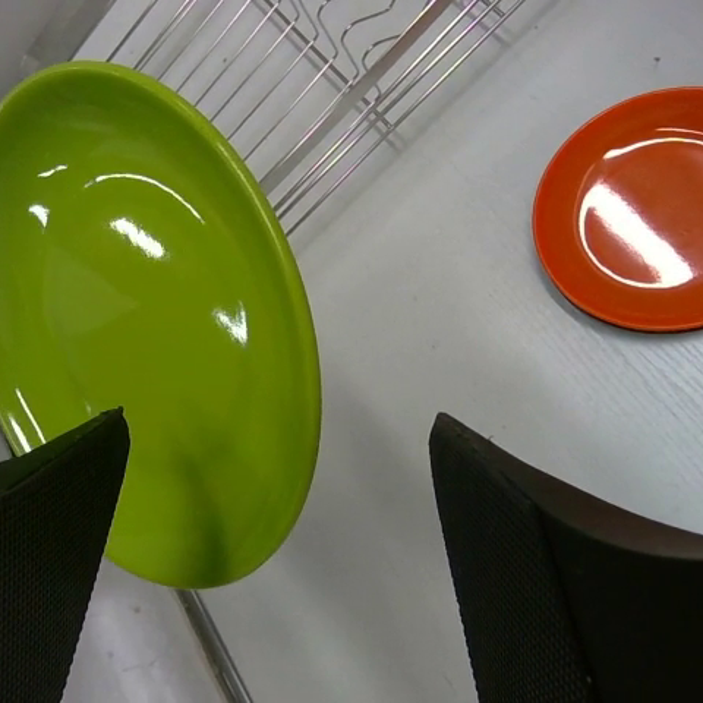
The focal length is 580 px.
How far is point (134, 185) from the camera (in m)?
0.168
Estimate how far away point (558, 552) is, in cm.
7.6
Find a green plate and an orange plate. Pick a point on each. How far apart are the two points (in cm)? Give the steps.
Green plate: at (131, 274), depth ≈ 18.0 cm
Orange plate: at (651, 220), depth ≈ 36.2 cm
Offset across the image ≈ 28.3 cm
Depth offset = 36.2 - 18.0 = 18.2 cm
Distance = sqrt(offset across the image^2 + depth offset^2) = sqrt(28.3^2 + 18.2^2) = 33.6 cm
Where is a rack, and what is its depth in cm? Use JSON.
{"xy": [309, 84], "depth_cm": 50.9}
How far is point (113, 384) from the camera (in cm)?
19.8
